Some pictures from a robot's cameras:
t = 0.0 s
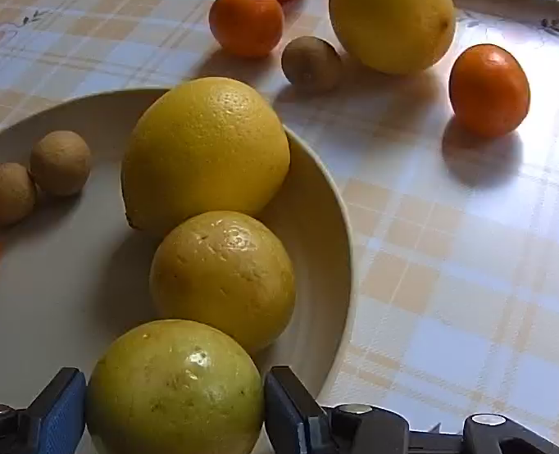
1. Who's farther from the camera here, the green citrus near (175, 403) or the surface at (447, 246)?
the surface at (447, 246)
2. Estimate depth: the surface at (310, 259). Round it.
0.21 m
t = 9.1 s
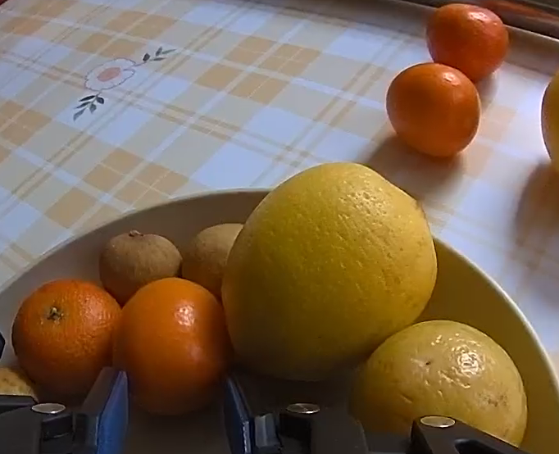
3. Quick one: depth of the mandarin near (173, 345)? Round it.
0.16 m
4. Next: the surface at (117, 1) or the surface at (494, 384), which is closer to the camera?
the surface at (494, 384)
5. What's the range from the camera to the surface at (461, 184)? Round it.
0.23 m
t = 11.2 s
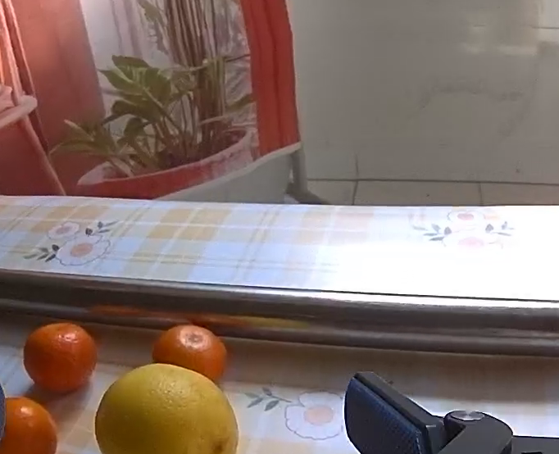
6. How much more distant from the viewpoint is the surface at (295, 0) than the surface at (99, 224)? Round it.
0.81 m
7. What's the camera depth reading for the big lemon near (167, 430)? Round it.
0.22 m
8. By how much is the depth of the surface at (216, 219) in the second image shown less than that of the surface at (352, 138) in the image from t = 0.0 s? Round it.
0.06 m
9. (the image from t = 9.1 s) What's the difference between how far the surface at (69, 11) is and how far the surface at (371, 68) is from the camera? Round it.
0.11 m
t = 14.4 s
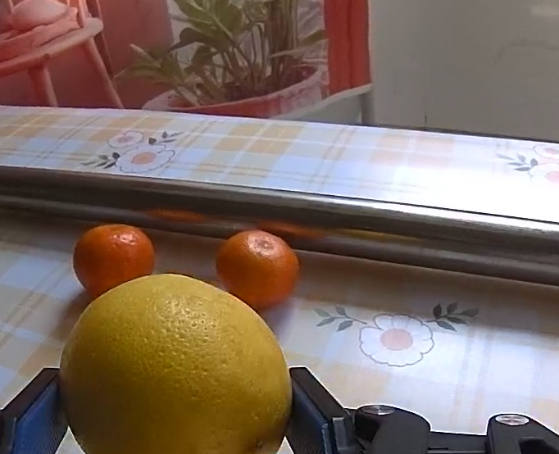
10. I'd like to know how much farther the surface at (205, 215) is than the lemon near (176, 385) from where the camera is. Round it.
0.19 m
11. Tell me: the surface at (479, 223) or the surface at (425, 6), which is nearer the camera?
the surface at (479, 223)
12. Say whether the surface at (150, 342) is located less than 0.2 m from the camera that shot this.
yes
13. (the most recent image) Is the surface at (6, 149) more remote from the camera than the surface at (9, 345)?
yes
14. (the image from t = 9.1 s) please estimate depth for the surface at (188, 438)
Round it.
0.18 m
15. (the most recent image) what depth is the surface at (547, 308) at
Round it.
0.25 m
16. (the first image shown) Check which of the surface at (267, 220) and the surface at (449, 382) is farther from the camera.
the surface at (267, 220)
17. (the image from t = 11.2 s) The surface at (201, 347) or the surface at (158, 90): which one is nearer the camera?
the surface at (201, 347)
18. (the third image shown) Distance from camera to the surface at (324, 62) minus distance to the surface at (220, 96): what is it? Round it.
0.23 m
